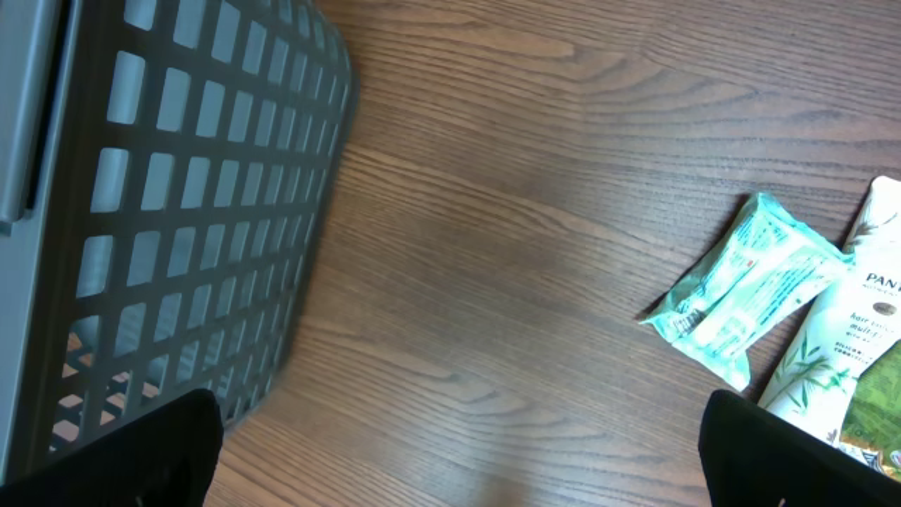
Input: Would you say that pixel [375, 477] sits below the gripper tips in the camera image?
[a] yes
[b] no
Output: a
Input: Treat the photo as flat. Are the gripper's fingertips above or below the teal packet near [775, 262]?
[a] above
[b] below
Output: b
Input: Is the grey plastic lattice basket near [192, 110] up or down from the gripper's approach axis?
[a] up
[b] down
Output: a
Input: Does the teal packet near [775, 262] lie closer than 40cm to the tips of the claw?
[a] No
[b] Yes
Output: b
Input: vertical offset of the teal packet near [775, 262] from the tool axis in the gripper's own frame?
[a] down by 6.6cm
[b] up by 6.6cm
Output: a
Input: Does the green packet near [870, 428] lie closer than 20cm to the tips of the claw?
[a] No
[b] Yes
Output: a
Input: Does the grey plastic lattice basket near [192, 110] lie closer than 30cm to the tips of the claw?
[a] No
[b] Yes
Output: b
